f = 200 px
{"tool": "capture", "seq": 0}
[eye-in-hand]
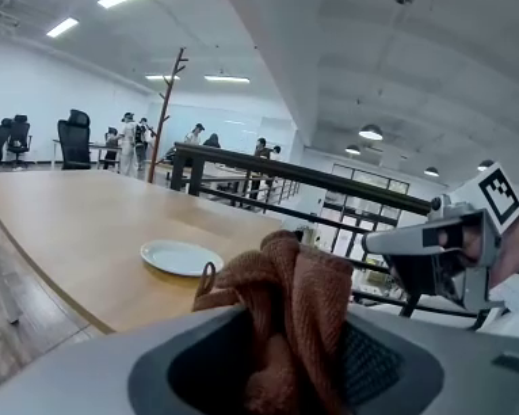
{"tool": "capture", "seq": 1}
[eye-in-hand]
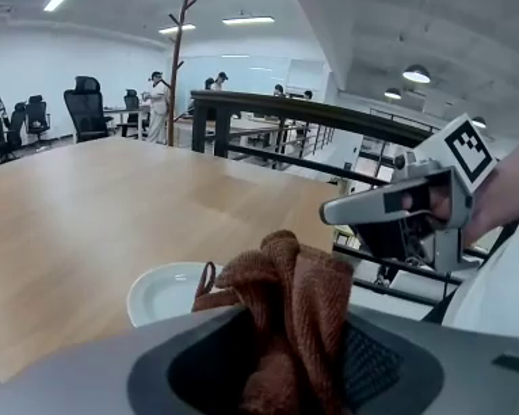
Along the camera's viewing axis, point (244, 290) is 88 millimeters out.
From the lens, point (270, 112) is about 692 millimeters away.
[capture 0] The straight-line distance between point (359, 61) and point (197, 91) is 4259 millimeters.
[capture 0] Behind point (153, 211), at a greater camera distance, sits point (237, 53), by 2850 millimeters.
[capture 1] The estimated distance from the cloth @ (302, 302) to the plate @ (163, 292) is 202 millimeters.
